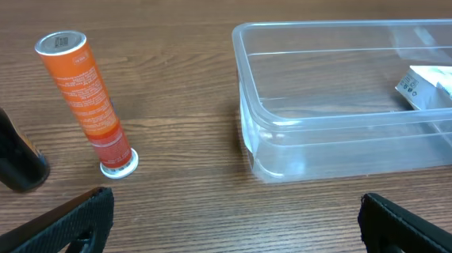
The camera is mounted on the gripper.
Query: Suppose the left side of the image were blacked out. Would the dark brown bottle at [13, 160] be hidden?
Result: yes
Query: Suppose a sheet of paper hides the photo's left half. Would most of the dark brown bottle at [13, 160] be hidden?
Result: yes
